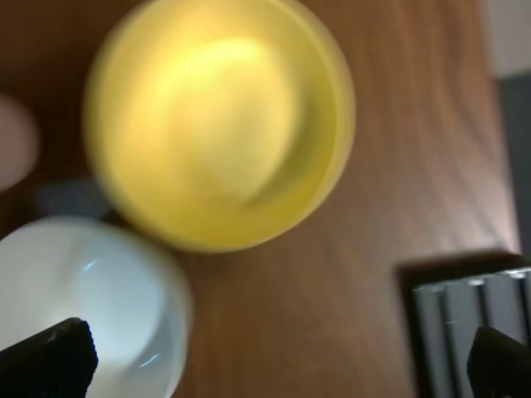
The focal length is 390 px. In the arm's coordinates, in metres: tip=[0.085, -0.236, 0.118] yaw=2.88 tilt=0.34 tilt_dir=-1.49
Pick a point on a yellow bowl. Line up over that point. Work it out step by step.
Yellow bowl: pixel (221, 97)
Going straight down, the gripper lands at: (303, 250)
Offset right in the image ≈ -0.045 m
Offset up in the image ≈ 0.083 m
Image right, in the arm's axes = (cos(yaw), sin(yaw)) = (cos(2.88), sin(2.88)) = (-0.966, 0.259)
Image up, in the arm's axes = (-sin(yaw), cos(yaw)) = (-0.259, -0.966)
Move = offset right × image right + offset up × image up = -0.045 × (-0.966, 0.259) + 0.083 × (-0.259, -0.966) = (0.022, -0.092) m
Target = tip + move = (0.085, -0.236) + (0.022, -0.092) = (0.107, -0.328) m
Distance to move = √(0.022² + (-0.092)²) = 0.095 m
Already lined up (within 0.02 m)? 0.095 ≥ 0.02, so no
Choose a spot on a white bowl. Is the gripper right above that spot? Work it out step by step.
White bowl: pixel (68, 269)
Going straight down, the gripper lands at: (303, 250)
Offset right in the image ≈ -0.143 m
Offset up in the image ≈ -0.015 m
Image right, in the arm's axes = (cos(yaw), sin(yaw)) = (cos(2.88), sin(2.88)) = (-0.966, 0.259)
Image up, in the arm's axes = (-sin(yaw), cos(yaw)) = (-0.259, -0.966)
Move = offset right × image right + offset up × image up = -0.143 × (-0.966, 0.259) + (-0.015) × (-0.259, -0.966) = (0.142, -0.023) m
Target = tip + move = (0.085, -0.236) + (0.142, -0.023) = (0.227, -0.259) m
Distance to move = √(0.142² + (-0.023)²) = 0.144 m
Lined up (within 0.02 m)? 0.144 ≥ 0.02, so no
